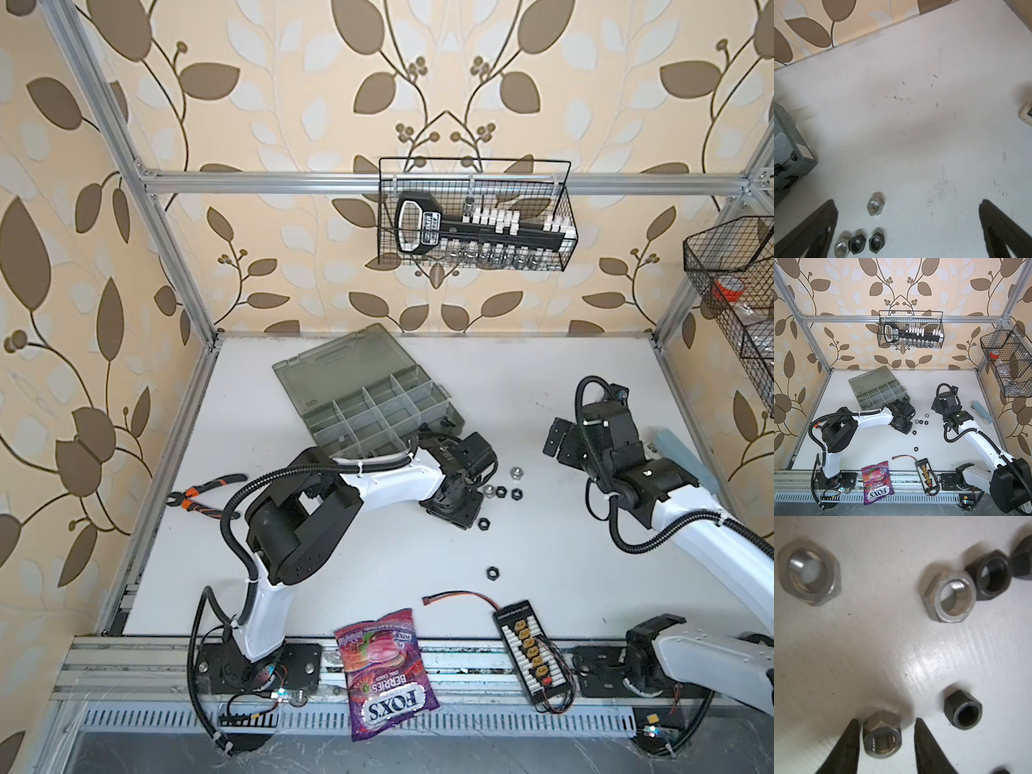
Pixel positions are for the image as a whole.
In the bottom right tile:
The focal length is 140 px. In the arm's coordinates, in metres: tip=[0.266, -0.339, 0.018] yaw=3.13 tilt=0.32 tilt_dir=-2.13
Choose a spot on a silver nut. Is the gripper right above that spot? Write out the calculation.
Silver nut: pixel (881, 733)
Where the gripper would land: (888, 725)
Offset right in the image ≈ -0.005 m
Offset up in the image ≈ -0.002 m
Image right, in the arm's axes = (cos(yaw), sin(yaw)) = (cos(3.13), sin(3.13)) = (-1.000, 0.012)
Image up, in the arm's axes = (-sin(yaw), cos(yaw)) = (-0.012, -1.000)
Move = offset right · image right + offset up · image up = -0.005 · (-1.000, 0.012) + (-0.002) · (-0.012, -1.000) = (0.005, 0.002) m
New position = tip + move = (0.266, -0.339) + (0.005, 0.002) = (0.271, -0.337) m
Length of the move = √(0.005² + 0.002²) = 0.005 m
Lined up (within 0.02 m)? 0.005 < 0.02, so yes
